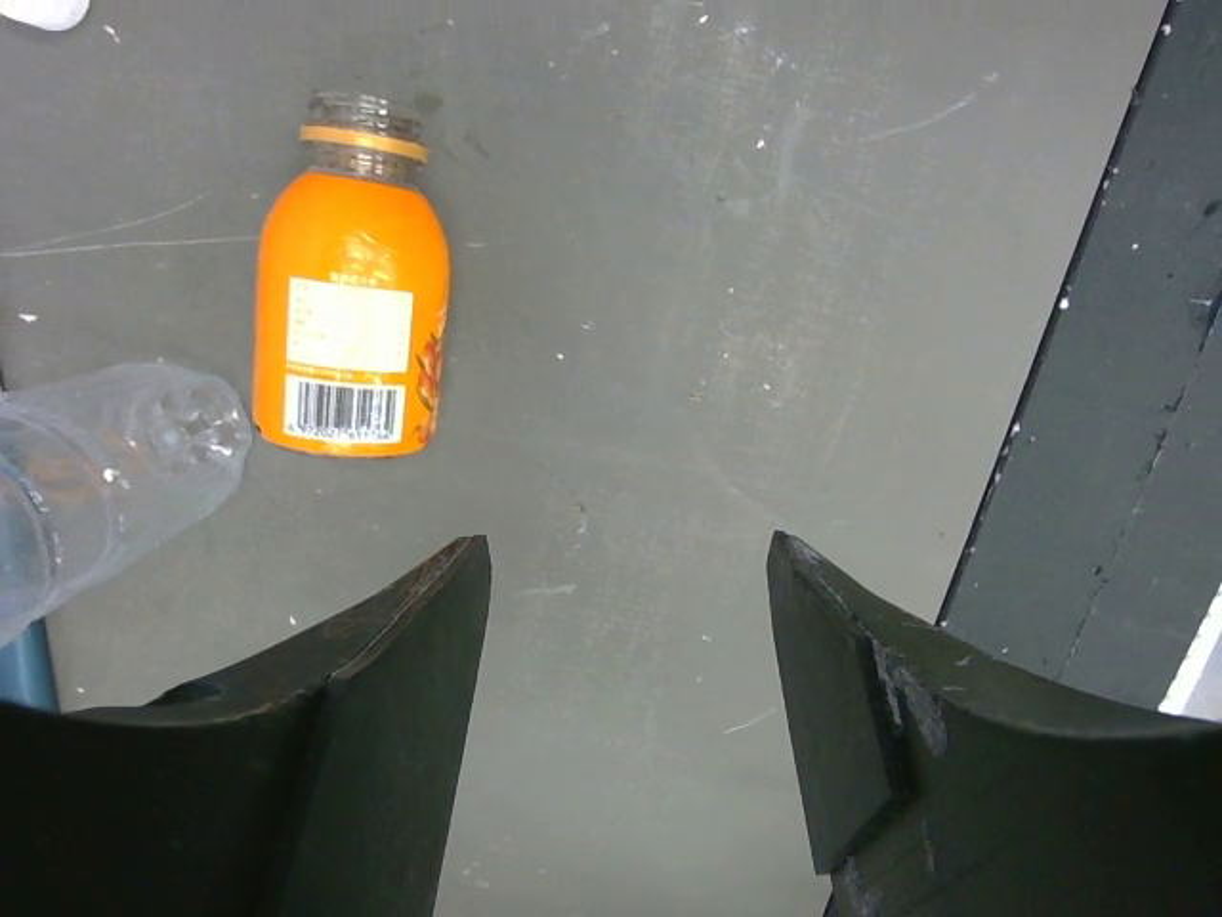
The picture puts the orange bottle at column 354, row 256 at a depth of 23cm.
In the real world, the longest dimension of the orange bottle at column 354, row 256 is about 12cm.
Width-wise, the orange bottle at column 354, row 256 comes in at 6cm.
